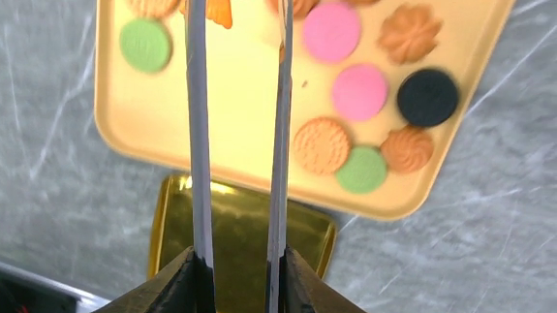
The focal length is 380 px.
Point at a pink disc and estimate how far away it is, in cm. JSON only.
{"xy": [331, 26], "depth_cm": 29.1}
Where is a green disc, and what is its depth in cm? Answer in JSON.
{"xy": [144, 39], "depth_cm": 31.6}
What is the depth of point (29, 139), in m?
0.38
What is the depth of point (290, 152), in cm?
34.0
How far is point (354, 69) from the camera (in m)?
0.30
